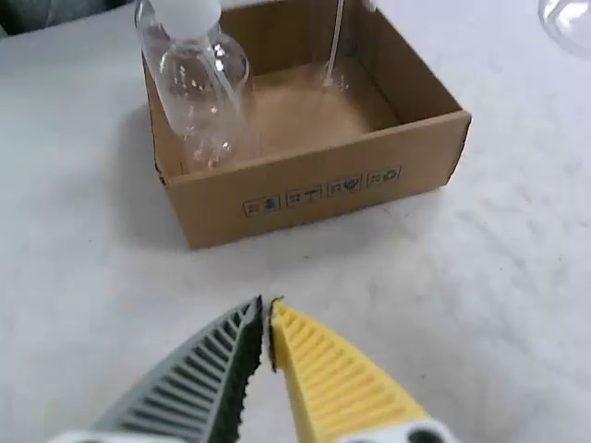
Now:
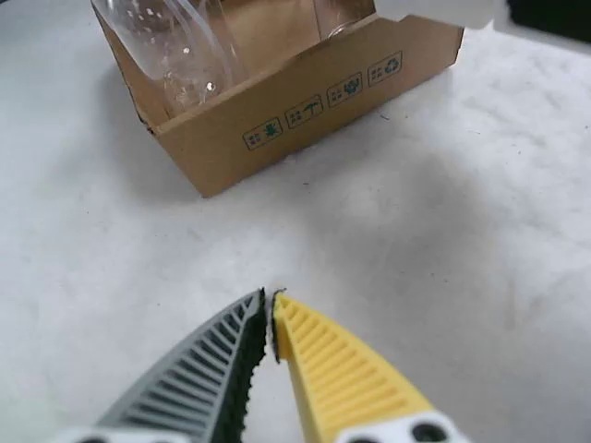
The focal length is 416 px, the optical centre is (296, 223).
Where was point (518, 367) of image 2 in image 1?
out of view
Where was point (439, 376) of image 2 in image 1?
out of view
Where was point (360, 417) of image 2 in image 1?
on the gripper
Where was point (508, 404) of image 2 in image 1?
out of view
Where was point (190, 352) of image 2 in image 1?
on the gripper
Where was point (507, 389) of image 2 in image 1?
out of view
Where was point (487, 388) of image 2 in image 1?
out of view
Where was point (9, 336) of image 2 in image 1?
out of view
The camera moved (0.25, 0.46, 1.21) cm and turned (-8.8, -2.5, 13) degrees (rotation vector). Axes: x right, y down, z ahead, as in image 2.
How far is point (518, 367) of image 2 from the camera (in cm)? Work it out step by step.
Same point in image 1: out of view, so can't triangulate
Depth ≈ 15.8 cm
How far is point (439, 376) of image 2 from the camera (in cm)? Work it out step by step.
Same point in image 1: out of view, so can't triangulate
Depth ≈ 16.1 cm
